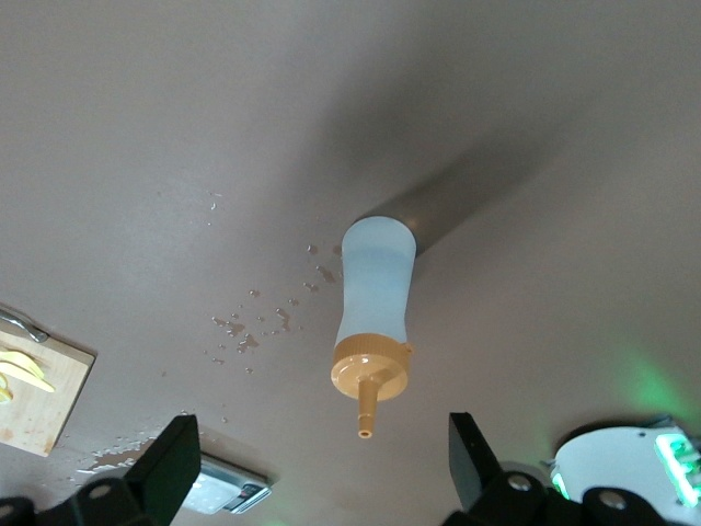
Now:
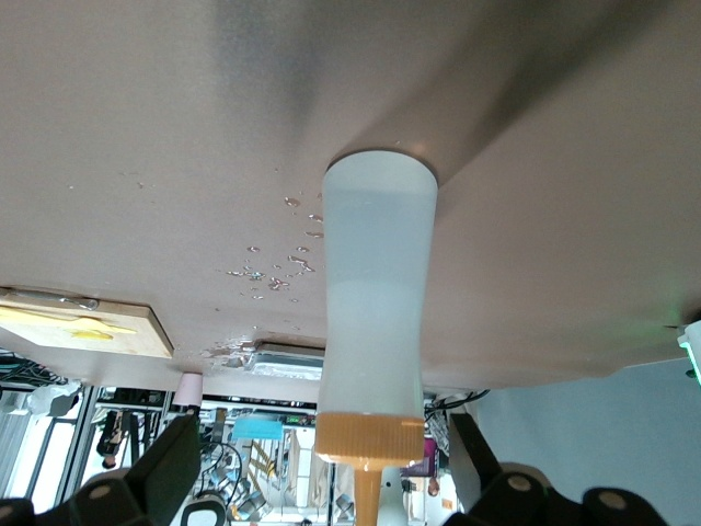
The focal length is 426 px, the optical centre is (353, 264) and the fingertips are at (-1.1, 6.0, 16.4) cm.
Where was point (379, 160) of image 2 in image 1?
[389, 224]
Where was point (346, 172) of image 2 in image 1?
[367, 227]
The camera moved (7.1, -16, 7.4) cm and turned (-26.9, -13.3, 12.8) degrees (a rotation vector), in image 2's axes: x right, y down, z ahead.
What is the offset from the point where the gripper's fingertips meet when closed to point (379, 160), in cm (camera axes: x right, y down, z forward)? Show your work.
Same point in image 1: (389, 224)
Lens distortion: small
Without the rotation = (389, 224) rotated by (26.9, 13.3, -12.8) degrees = (472, -35)
Shift in y = -35 − 160 = -195 px
Pixels from centre = -35 − 264 = -299 px
Depth = (focal length × move down − pixels from centre × move ahead) / shift = (426 × (-16) − (-299) × 7.4) / (-195) = (-6816 − (-2212.6)) / (-195) = -4603.4 / (-195) = 23.6 cm
Right of the camera = (x − centre x) × depth / focal length = (379 − 353) × 23.6 / 426 = 1.4 cm
Down from the camera = (y − centre y) × depth / focal length = (160 − 264) × 23.6 / 426 = -5.8 cm
From the fingertips = (right, down, depth) − fingertips = (1.4, -5.8, 23.6) − (-1.1, 6.0, 16.4) = (2.5, -11.8, 7.2) cm
Would closing now pinch that exact spot? no
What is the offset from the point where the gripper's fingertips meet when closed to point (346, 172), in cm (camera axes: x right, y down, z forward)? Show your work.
Same point in image 1: (367, 227)
Lens distortion: small
Without the rotation = (367, 227) rotated by (26.9, 13.3, -12.8) degrees = (445, -22)
Shift in y = -22 − 172 = -194 px
Pixels from centre = -22 − 264 = -286 px
Depth = (focal length × move down − pixels from centre × move ahead) / shift = (426 × (-16) − (-286) × 7.4) / (-194) = (-6816 − (-2116.4)) / (-194) = -4699.6 / (-194) = 24.2 cm
Right of the camera = (x − centre x) × depth / focal length = (346 − 353) × 24.2 / 426 = -0.4 cm
Down from the camera = (y − centre y) × depth / focal length = (172 − 264) × 24.2 / 426 = -5.2 cm
From the fingertips = (right, down, depth) − fingertips = (-0.4, -5.2, 24.2) − (-1.1, 6.0, 16.4) = (0.7, -11.2, 7.8) cm
Would closing now pinch that exact spot? no
